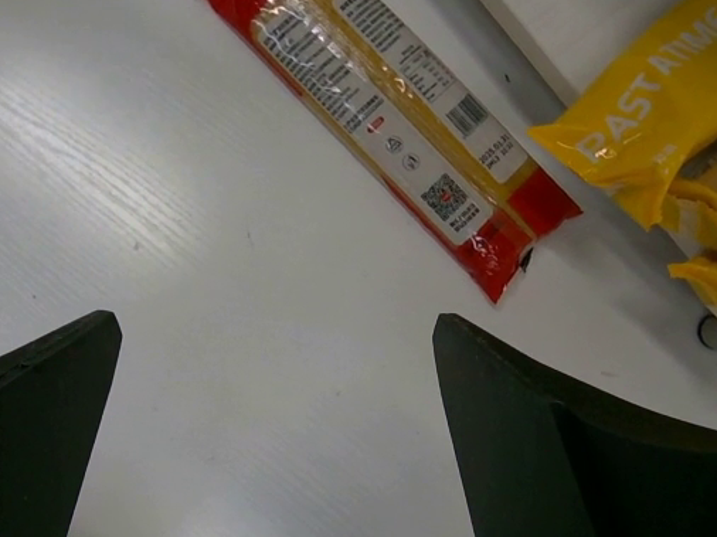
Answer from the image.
The gripper needs to line up with the bar code at pixel column 471, row 114; what side-to-side move does that take?
(1) left 0.119m
(2) right 0.119m
=> (2)
What lateral offset separates the yellow pack at pixel column 662, row 104 from the gripper's fingertips?
(1) left 0.196m
(2) right 0.196m
=> (2)
